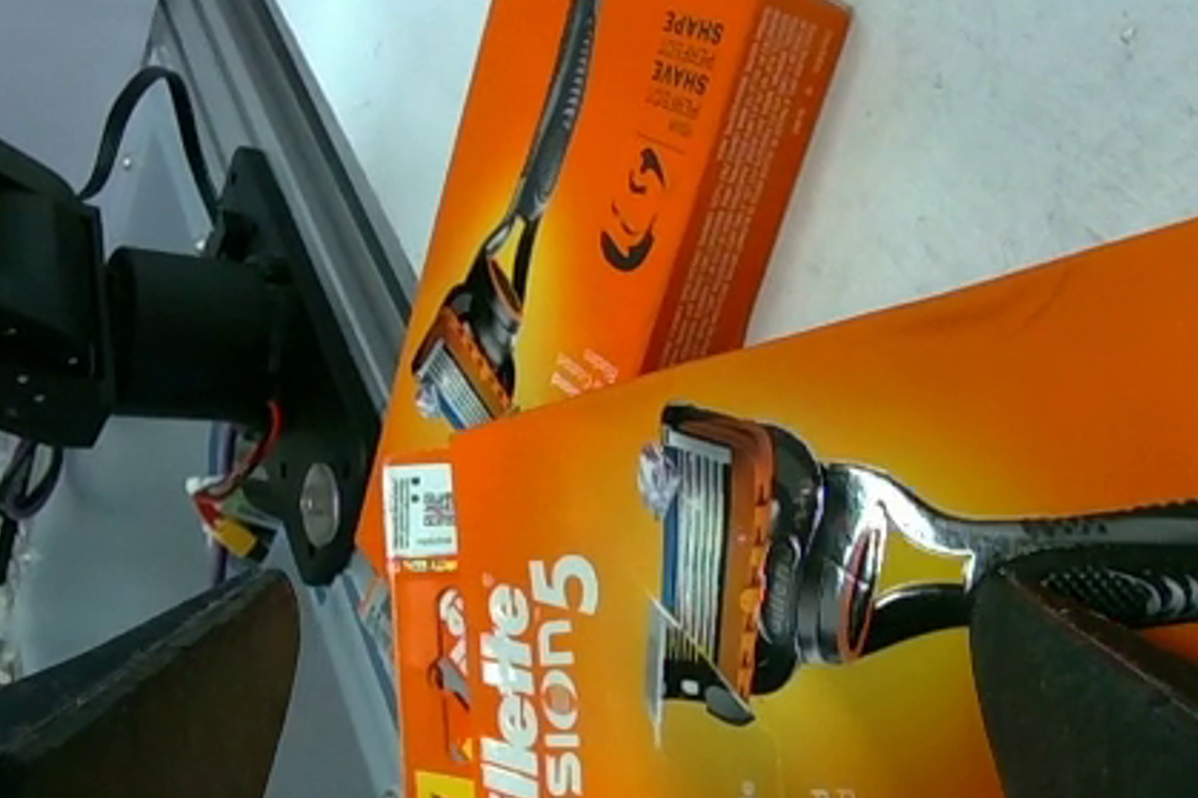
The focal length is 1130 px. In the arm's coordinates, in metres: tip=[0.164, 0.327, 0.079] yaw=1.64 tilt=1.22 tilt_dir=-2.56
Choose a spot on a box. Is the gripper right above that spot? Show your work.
Box: pixel (650, 84)
Where the gripper would land: (814, 573)
Error right in the image ≈ -0.055 m
Error up in the image ≈ 0.098 m
Image right, in the arm's axes = (cos(yaw), sin(yaw)) = (cos(1.64), sin(1.64)) = (-0.069, 0.998)
Image up, in the arm's axes = (-sin(yaw), cos(yaw)) = (-0.998, -0.069)
Move = error right * image right + error up * image up = -0.055 * (-0.069, 0.998) + 0.098 * (-0.998, -0.069) = (-0.094, -0.062) m
Target = tip + move = (0.164, 0.327) + (-0.094, -0.062) = (0.070, 0.265) m
Length of the move = sqrt((-0.094)^2 + (-0.062)^2) = 0.113 m
Lined up (within 0.02 m)? 0.113 >= 0.02, so no
